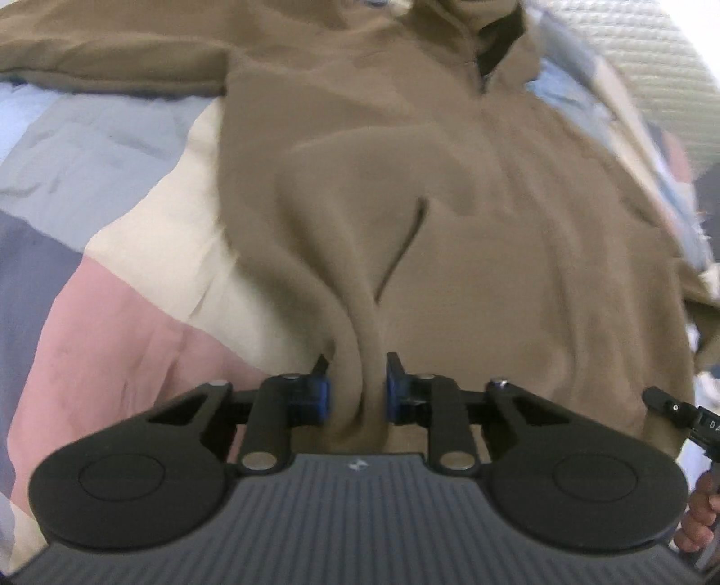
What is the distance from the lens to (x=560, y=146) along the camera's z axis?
39.4cm

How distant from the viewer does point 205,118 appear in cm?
23.3

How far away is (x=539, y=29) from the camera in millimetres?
530

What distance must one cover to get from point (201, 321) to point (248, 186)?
0.285ft

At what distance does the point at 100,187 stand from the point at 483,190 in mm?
309

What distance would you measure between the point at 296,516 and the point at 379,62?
0.405m

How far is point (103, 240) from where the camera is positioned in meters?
0.170

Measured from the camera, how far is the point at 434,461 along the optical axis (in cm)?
6.1

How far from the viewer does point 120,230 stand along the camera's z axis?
0.589 ft

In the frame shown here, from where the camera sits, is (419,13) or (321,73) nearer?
(321,73)

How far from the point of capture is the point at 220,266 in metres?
0.191

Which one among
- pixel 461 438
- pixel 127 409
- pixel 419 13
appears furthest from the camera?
pixel 419 13

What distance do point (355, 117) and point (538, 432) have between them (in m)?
0.248

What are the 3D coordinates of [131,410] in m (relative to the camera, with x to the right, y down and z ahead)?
(-0.114, 0.063, 0.132)

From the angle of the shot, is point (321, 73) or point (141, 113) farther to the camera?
point (321, 73)

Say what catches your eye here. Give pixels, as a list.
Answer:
- brown hoodie (405, 189)
- slanted pocket slit (400, 251)

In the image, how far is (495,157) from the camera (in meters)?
0.316

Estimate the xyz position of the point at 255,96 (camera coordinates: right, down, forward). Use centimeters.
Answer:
(-8.2, -14.8, 22.6)
